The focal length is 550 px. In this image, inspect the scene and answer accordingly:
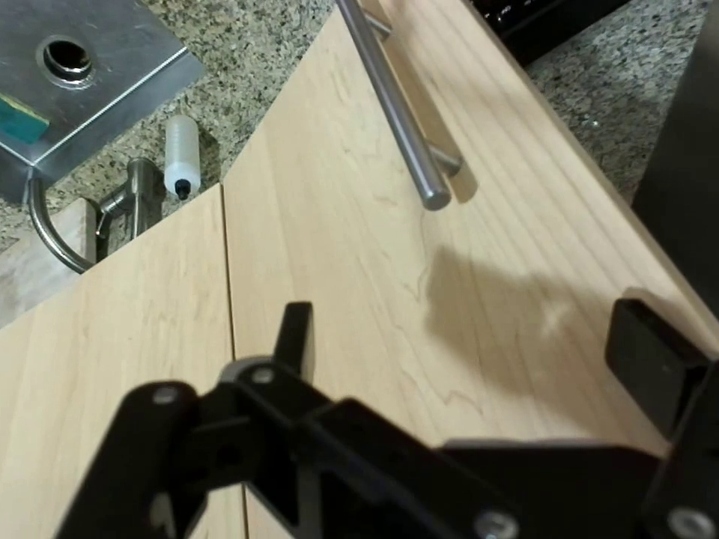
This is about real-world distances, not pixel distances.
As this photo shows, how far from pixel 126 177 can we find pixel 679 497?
1.24 metres

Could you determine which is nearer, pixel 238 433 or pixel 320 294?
pixel 238 433

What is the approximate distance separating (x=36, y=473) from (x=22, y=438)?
0.05 metres

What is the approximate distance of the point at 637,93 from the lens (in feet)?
2.27

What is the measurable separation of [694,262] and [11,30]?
4.089 feet

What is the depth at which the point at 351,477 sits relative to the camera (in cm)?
8.3

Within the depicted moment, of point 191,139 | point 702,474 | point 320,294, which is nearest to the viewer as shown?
point 702,474

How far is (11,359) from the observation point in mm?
532

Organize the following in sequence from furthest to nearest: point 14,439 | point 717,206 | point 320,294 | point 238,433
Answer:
1. point 14,439
2. point 320,294
3. point 717,206
4. point 238,433

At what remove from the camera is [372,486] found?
0.08m

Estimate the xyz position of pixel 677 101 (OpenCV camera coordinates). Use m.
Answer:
(0.136, -0.072, 0.234)

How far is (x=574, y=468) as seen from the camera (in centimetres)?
9.1

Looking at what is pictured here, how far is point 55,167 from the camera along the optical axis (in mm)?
1216

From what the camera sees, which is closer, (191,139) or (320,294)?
(320,294)

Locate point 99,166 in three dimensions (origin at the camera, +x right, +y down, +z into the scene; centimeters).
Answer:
(-53.9, -21.4, 114.4)

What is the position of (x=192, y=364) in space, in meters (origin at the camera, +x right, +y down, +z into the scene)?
(-0.119, 0.068, 0.392)

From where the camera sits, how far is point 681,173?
0.24 metres

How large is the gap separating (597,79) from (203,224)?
56.2cm

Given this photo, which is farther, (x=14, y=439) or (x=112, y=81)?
(x=112, y=81)

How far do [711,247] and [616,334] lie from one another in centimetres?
10.5

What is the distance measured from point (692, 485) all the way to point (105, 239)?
47.65 inches

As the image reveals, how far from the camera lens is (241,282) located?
402mm

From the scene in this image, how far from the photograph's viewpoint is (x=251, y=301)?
1.263 feet
